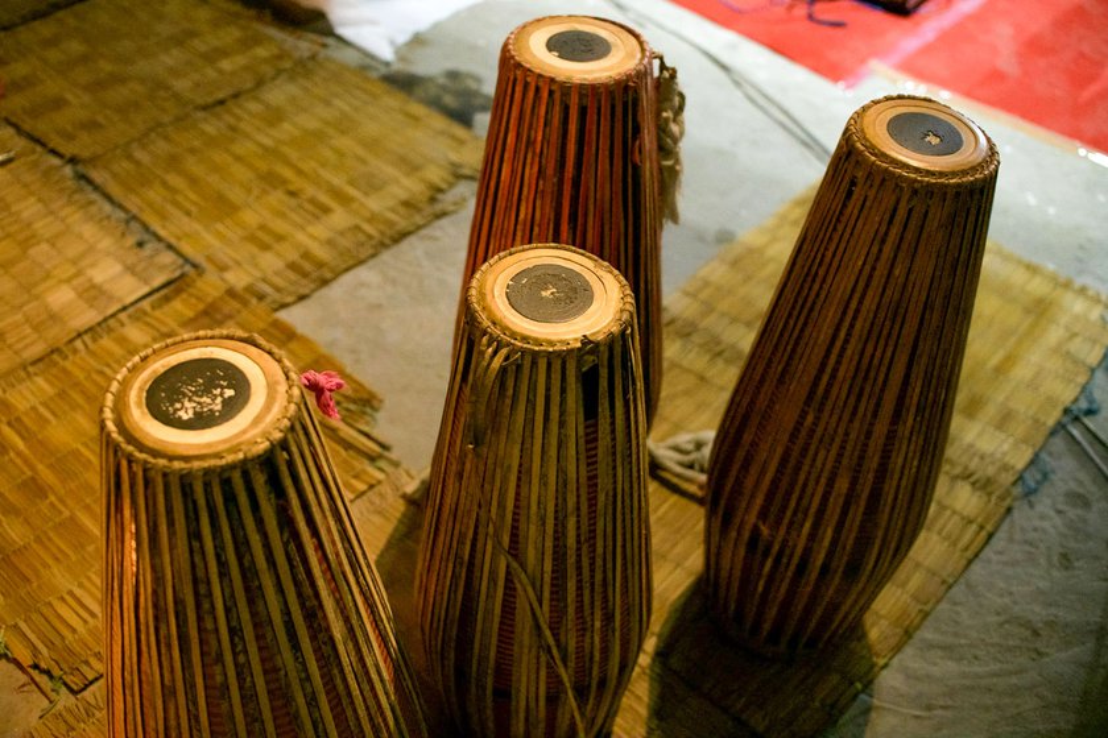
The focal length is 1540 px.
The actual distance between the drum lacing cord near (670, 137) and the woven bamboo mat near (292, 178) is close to 3.1 feet.
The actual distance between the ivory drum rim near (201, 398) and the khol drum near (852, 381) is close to 2.1 feet.
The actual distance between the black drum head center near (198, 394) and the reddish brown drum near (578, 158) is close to 1.7 feet.
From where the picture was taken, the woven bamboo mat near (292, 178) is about 7.8 feet away.
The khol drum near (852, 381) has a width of 0.7 feet.
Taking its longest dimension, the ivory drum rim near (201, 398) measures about 0.5 feet.
